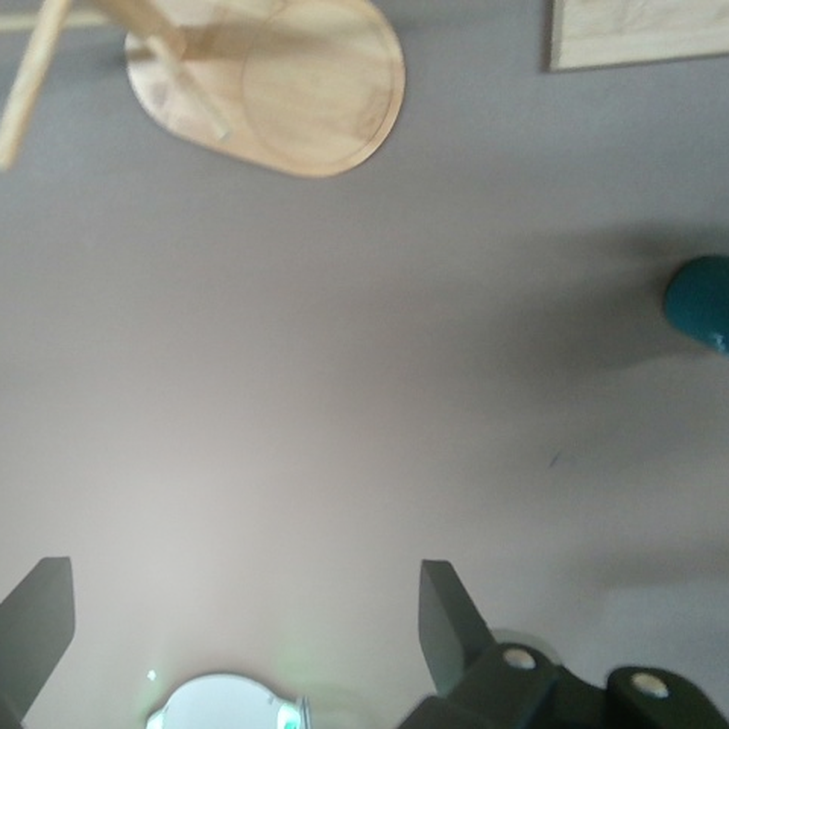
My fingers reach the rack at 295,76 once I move two centimetres to the right, twenty-seven centimetres up and thirty-two centimetres forward.
